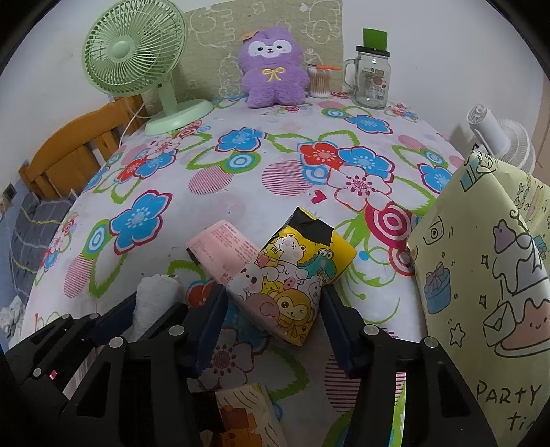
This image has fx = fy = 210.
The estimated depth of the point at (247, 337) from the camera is 0.12 m.
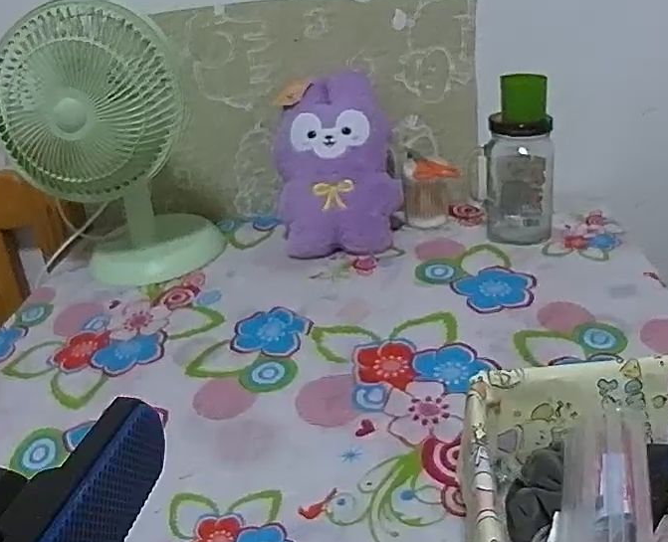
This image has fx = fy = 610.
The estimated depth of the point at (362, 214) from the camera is 0.67 m.
